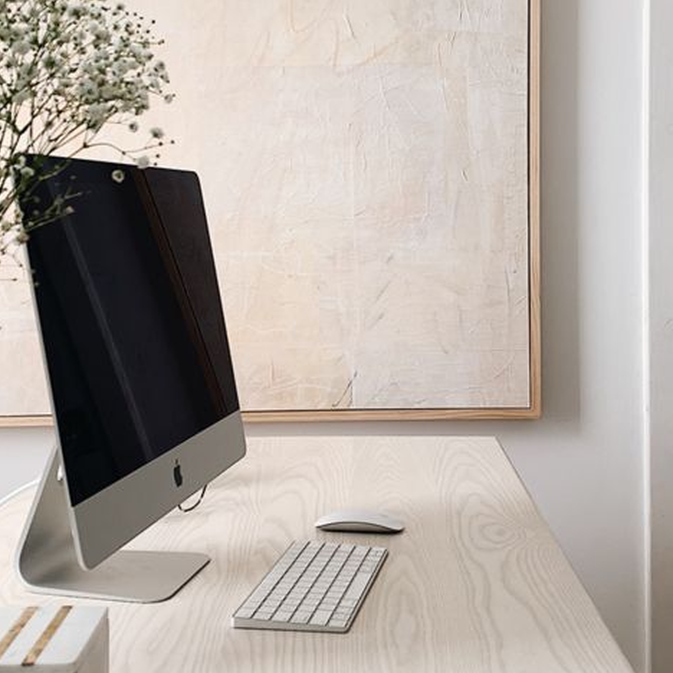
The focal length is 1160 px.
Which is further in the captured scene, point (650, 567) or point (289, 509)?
point (650, 567)

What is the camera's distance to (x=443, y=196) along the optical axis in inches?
96.3

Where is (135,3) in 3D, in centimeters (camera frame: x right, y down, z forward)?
(-42, -70, 244)

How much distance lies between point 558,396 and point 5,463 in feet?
3.97

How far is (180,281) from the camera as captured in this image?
1.48 m

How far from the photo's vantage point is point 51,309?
105 cm

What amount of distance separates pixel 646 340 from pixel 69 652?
1.85m

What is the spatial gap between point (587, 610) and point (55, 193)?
2.14 feet

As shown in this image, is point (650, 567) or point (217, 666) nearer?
point (217, 666)

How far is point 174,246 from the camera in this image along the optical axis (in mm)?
1474

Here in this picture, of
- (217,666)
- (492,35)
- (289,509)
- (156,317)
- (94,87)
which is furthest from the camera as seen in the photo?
(492,35)

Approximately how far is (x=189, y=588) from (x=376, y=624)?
0.77 feet

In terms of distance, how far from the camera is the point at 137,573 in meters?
1.31

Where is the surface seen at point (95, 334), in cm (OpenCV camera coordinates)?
(-24, 0, 115)

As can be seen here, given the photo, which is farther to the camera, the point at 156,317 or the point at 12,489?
the point at 12,489

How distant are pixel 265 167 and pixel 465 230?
1.46ft

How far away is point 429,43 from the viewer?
2421mm

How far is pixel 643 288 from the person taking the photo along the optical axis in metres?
2.47

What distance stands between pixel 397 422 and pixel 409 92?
71 cm

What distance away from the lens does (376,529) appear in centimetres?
145

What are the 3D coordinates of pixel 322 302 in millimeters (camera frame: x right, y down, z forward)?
(-29, -73, 2472)

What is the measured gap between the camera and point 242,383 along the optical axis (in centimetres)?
249

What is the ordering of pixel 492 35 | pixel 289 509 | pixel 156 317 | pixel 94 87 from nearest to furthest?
pixel 94 87
pixel 156 317
pixel 289 509
pixel 492 35
